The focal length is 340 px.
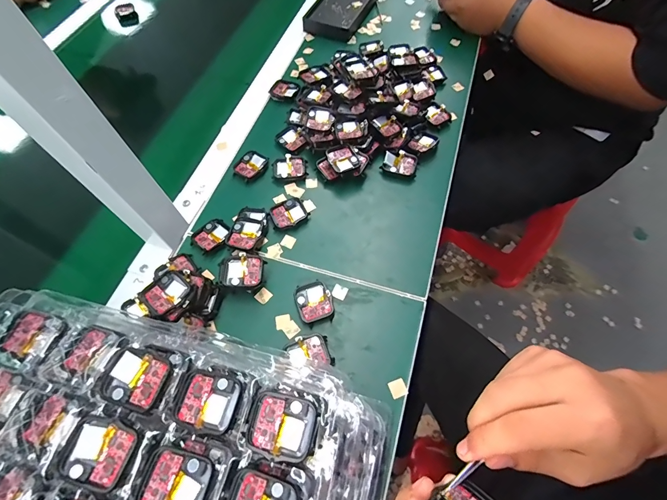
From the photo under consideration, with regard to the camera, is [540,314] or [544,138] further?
[540,314]

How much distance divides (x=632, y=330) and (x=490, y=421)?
1201 mm

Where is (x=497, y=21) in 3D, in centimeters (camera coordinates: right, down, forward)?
(26.5, -36.8, 55.0)

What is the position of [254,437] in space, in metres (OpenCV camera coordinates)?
(-0.052, 0.123, 0.225)

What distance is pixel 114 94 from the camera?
39.57 inches

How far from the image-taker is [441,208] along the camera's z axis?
43.7 cm

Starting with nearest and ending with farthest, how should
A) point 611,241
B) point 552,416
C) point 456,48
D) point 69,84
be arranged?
point 552,416 < point 69,84 < point 456,48 < point 611,241

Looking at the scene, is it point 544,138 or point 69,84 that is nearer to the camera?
point 69,84

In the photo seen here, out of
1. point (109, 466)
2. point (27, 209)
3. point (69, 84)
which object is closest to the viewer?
point (109, 466)

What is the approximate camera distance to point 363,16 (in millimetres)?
629

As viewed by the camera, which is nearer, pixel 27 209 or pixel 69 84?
pixel 69 84

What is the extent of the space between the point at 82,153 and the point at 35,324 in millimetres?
145

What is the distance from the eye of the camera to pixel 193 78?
5.865 feet

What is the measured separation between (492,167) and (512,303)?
2.249 ft

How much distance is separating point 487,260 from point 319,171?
0.878 metres

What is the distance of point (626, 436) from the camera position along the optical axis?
19.5 centimetres

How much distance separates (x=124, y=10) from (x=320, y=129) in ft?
1.767

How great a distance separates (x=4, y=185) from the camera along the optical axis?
60.4cm

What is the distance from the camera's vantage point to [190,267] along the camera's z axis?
401 mm

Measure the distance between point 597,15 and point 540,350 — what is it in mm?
557

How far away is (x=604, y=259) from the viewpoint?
127.7 centimetres

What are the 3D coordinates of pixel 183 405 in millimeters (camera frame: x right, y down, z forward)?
(-104, 108, 237)

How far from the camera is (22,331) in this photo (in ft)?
0.903
